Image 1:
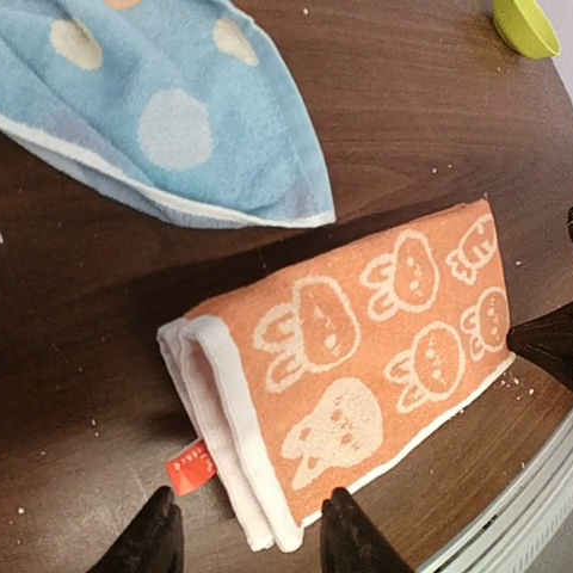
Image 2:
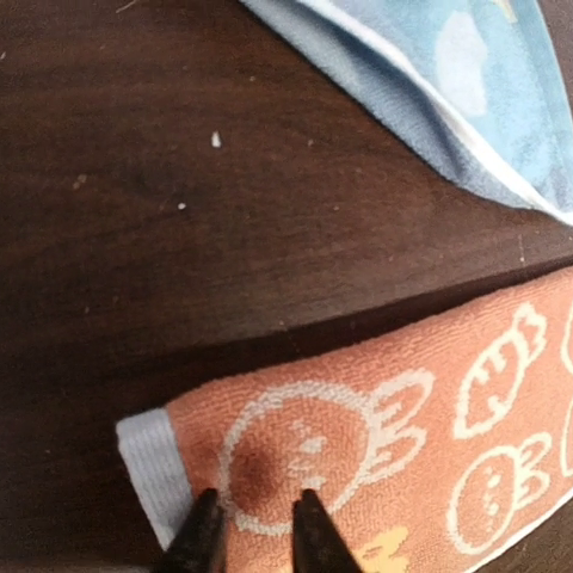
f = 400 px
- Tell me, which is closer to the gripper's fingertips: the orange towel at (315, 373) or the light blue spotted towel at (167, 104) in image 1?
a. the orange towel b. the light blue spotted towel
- a
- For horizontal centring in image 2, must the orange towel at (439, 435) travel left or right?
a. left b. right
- a
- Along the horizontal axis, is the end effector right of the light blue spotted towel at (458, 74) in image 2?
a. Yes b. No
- b
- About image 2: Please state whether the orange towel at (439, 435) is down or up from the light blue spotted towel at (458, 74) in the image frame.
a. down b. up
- a
